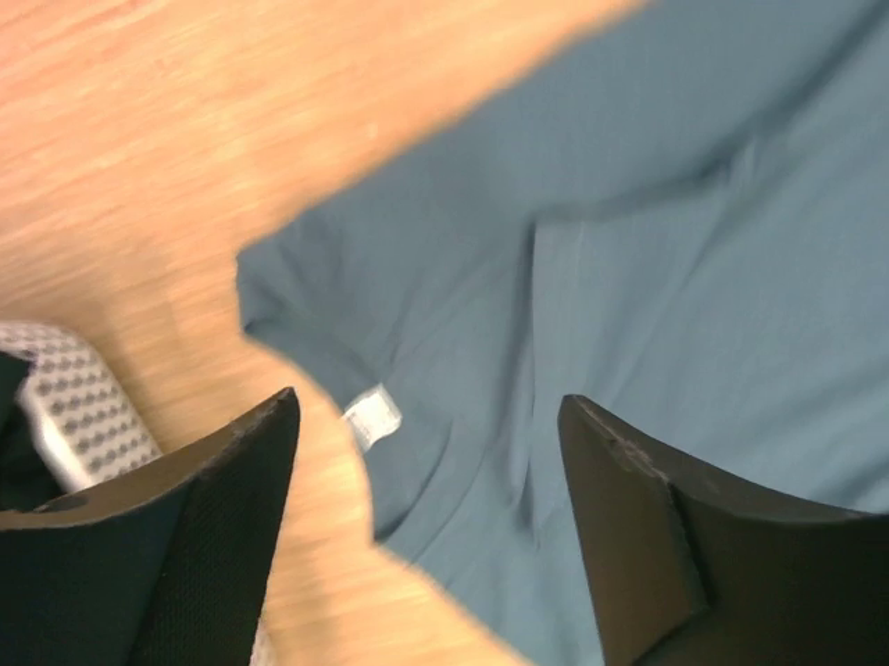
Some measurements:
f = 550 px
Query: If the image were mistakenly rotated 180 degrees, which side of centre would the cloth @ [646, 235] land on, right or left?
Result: Left.
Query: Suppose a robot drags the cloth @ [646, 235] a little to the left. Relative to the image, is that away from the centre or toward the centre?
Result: Toward the centre.
